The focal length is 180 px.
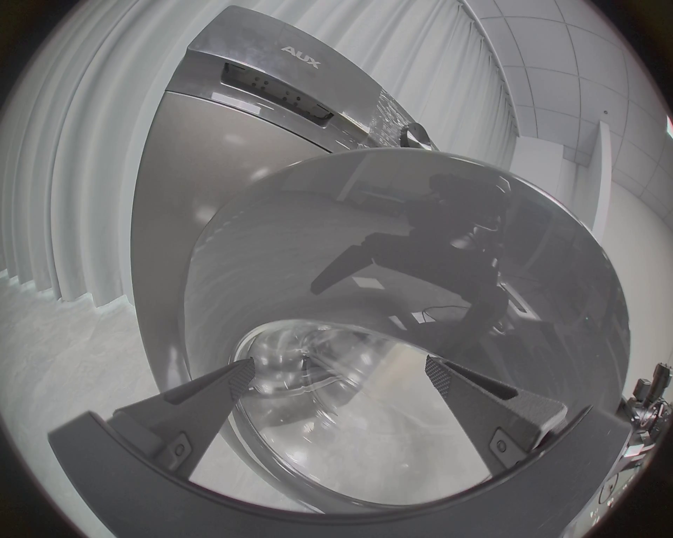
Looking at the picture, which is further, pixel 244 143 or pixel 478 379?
pixel 244 143

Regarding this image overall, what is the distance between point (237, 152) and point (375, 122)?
0.532ft

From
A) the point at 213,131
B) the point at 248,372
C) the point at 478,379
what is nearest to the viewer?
the point at 478,379

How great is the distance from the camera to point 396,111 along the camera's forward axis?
0.192 metres

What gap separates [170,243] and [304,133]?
182 millimetres

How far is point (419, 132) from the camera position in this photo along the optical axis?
21.3 centimetres

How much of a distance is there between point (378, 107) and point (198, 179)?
22.0 centimetres

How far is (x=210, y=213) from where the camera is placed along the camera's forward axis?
15.8 centimetres

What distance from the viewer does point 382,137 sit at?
19.3cm

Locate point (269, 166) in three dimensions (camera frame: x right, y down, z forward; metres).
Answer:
(-0.067, -0.104, 0.164)

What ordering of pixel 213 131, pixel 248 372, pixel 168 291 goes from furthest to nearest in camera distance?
pixel 168 291 > pixel 213 131 > pixel 248 372

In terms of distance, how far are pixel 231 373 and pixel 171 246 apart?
0.529 ft

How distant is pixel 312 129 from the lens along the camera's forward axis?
161 millimetres

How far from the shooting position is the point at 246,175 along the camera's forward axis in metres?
0.158

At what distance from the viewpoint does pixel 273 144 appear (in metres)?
0.155

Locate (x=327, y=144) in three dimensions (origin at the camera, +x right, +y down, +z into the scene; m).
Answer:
(-0.009, -0.136, 0.176)

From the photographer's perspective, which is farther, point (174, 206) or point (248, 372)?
point (174, 206)

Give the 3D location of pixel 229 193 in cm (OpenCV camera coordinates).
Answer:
(-10.6, -7.6, 15.9)

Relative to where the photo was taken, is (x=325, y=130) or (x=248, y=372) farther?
(x=325, y=130)

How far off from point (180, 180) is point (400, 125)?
0.271 m

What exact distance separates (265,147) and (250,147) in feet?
0.049

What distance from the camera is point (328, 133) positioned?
0.556 ft

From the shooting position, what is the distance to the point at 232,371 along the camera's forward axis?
7.7 centimetres
